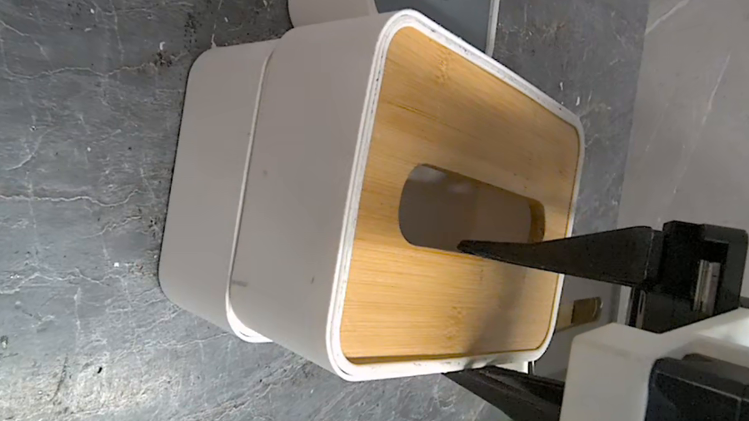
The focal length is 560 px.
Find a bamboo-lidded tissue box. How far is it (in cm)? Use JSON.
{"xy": [367, 147], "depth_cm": 18.7}
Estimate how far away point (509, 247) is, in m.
0.24
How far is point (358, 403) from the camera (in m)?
0.38
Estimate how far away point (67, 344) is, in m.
0.24
